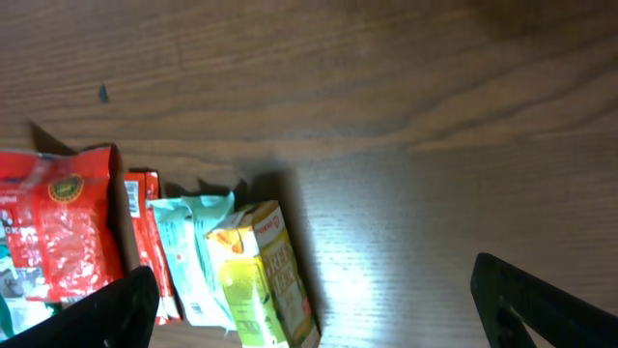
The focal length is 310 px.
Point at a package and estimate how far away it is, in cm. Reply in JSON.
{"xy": [249, 246], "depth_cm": 20.9}
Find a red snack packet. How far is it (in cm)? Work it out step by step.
Pixel: (61, 243)
Edges: (52, 154), (66, 300)
Size in pixels = sqrt((66 - 52)^2 + (300 - 154)^2) = 147 px
Physical size: about 13.7 cm
Depth = focal length * physical size / size in pixels = 310 * 13.7 / 147 = 28.9 cm
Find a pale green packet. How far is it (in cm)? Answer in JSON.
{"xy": [194, 276], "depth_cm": 25.8}
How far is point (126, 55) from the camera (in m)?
0.264
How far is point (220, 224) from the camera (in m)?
0.225
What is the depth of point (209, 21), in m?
0.239
